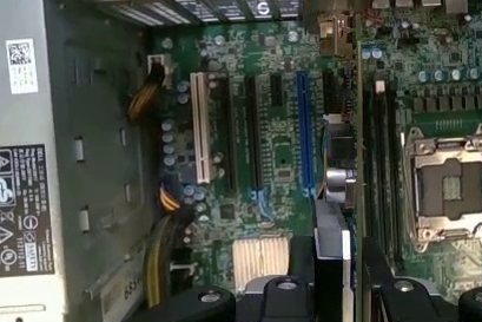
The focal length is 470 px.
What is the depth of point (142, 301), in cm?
33.2
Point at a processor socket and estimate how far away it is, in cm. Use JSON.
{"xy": [451, 171], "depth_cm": 37.2}
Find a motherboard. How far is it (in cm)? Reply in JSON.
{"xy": [449, 91], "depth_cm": 37.2}
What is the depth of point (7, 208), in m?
0.226
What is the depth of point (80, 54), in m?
0.259
